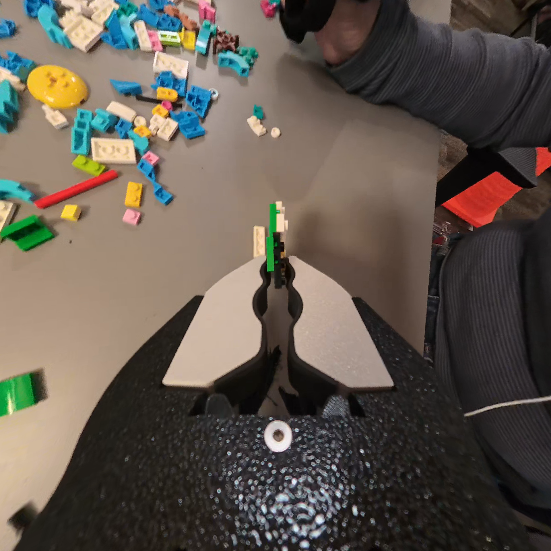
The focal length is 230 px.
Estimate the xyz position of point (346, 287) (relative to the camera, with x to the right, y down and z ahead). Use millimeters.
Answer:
(59, 10, 192)

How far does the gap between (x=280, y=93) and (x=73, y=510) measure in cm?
28.0

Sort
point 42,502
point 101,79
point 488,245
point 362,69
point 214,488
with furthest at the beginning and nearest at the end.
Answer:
point 488,245 → point 362,69 → point 101,79 → point 42,502 → point 214,488

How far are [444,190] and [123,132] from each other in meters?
0.567

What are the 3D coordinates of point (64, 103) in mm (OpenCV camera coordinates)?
(-139, -114, 153)

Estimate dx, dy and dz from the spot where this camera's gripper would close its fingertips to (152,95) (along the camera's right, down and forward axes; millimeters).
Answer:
(-95, -129, 34)

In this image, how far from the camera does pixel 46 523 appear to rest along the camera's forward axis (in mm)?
41

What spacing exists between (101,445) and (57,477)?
11.3 centimetres

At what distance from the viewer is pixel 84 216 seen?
0.474ft

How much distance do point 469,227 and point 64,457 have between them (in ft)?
5.927

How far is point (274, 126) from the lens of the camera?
207mm

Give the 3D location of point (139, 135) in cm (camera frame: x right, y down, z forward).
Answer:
(-9.6, -9.8, 16.2)

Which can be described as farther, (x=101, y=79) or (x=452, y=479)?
(x=101, y=79)

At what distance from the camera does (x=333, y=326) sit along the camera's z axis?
82 millimetres

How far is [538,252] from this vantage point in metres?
0.247

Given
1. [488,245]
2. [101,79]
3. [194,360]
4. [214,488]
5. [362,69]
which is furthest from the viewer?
[488,245]

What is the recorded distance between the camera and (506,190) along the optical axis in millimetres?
1153

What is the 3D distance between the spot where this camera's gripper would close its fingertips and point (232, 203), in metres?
0.066

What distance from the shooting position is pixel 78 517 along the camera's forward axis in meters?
0.039

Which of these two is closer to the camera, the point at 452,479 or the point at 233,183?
the point at 452,479

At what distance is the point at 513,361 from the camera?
22.5cm

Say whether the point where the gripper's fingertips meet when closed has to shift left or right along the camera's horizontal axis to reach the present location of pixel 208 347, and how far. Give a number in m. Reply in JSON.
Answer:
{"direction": "left", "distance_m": 0.022}

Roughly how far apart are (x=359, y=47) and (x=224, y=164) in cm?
17.1

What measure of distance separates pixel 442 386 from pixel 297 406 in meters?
0.115

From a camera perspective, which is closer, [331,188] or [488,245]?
[331,188]

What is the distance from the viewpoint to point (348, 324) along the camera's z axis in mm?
82

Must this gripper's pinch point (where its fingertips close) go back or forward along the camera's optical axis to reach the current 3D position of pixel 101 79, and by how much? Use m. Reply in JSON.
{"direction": "forward", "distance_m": 0.024}
